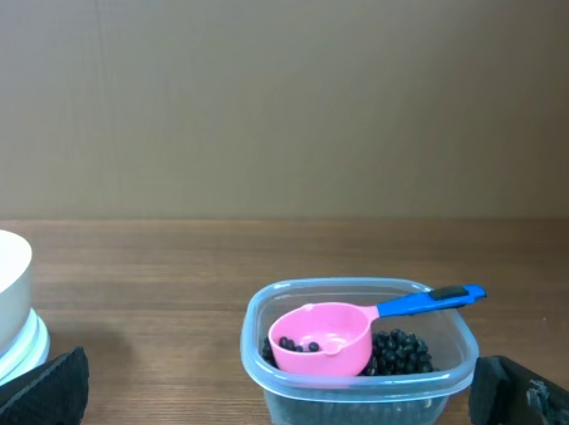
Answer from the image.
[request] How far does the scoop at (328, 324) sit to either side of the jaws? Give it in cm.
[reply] right by 3.1 cm
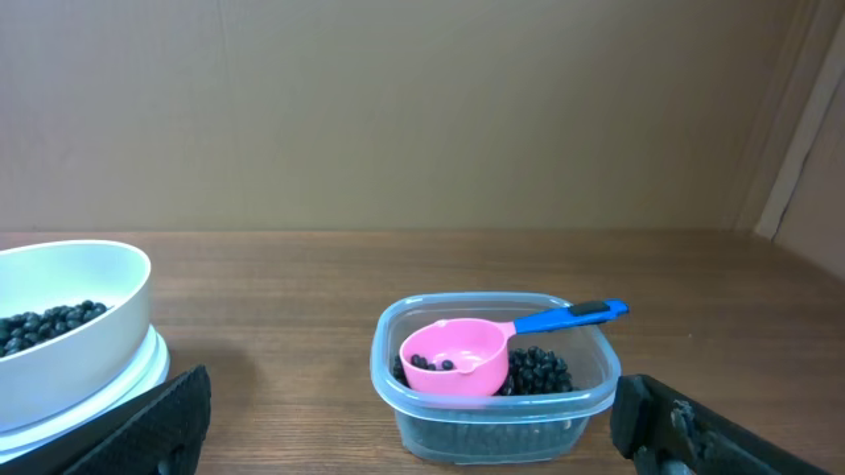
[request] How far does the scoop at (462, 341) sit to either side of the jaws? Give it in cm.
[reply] right by 3.1 cm
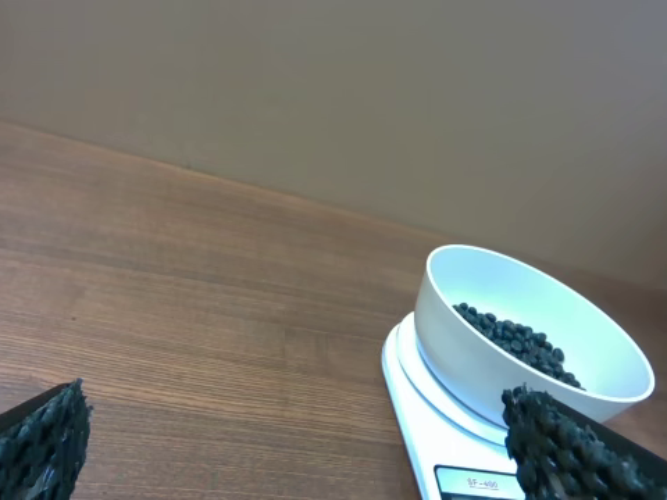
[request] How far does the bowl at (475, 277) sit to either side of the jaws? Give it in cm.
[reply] right by 14.8 cm
